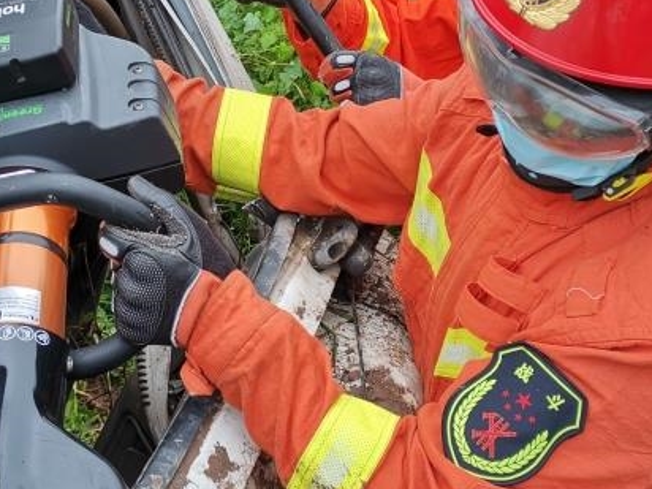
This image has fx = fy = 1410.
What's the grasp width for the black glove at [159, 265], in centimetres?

11.8 centimetres

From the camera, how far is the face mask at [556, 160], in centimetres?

103.8 centimetres

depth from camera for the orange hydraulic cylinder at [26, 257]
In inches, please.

41.3 inches

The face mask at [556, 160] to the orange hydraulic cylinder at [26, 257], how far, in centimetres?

39.8 centimetres

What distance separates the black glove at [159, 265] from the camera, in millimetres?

1074 millimetres

